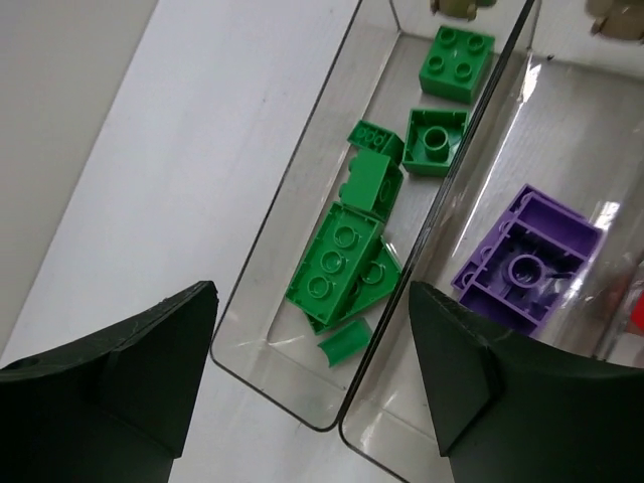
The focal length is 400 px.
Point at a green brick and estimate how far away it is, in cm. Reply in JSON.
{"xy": [369, 191], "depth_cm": 21.8}
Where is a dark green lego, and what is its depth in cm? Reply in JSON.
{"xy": [457, 64], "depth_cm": 21.7}
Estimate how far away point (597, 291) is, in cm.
20.2
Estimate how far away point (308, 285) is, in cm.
23.2
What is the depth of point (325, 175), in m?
0.263
